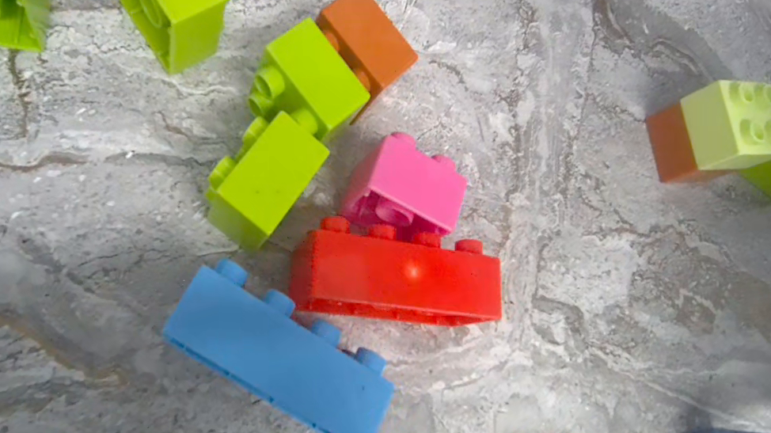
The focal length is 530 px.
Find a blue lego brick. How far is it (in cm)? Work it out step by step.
Pixel: (241, 333)
Endpoints: (184, 292), (385, 413)
Size in pixels = sqrt((385 - 184)^2 + (413 - 292)^2) = 235 px
Actual size ≈ 6.3 cm
Depth = focal length * actual size / size in pixels = 530 * 6.3 / 235 = 14.2 cm
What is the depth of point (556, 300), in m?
0.218
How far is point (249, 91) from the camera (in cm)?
19.3
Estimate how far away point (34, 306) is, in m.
0.154
